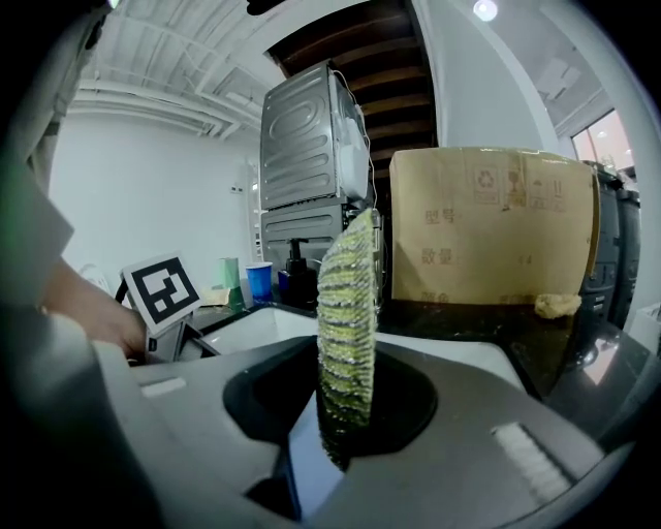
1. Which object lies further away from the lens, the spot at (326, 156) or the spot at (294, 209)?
The spot at (294, 209).
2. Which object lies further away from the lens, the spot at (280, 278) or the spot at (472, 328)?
The spot at (280, 278).
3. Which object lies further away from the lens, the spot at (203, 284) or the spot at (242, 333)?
The spot at (203, 284).
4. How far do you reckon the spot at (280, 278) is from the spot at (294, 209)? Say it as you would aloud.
Eighteen inches.
